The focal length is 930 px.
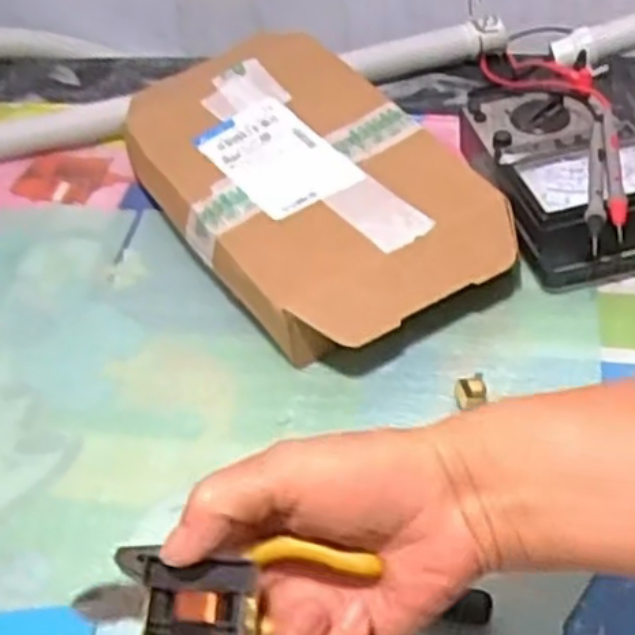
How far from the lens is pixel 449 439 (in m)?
0.348

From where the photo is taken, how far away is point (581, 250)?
0.653 meters

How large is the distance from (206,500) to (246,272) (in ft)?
0.946

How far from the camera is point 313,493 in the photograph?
336 mm

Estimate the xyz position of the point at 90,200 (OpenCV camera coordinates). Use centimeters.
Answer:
(-18.3, -9.5, 76.2)

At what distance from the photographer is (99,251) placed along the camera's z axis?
70.9cm

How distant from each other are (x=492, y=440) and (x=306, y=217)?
31.3 cm

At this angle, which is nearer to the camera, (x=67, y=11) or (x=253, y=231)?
(x=253, y=231)

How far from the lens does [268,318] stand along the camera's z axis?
610 millimetres

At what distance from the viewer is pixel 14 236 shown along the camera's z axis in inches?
28.89

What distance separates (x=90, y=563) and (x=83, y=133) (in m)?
0.408

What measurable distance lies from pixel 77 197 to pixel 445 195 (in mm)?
312

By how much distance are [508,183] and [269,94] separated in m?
0.207

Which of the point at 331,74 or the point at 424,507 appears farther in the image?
the point at 331,74

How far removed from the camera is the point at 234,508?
331 millimetres

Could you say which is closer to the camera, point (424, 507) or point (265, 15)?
point (424, 507)

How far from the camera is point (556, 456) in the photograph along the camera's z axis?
1.103ft

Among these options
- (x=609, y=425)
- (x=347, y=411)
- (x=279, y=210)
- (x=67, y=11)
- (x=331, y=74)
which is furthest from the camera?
(x=67, y=11)

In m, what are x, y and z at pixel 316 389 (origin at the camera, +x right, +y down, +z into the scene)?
(-0.001, 0.045, 0.589)

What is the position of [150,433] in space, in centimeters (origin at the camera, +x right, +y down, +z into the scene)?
(-10.4, 7.2, 59.0)

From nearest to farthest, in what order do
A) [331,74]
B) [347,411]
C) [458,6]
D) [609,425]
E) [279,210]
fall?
[609,425]
[347,411]
[279,210]
[331,74]
[458,6]

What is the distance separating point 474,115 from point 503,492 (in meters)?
0.442

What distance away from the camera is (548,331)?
23.78 inches
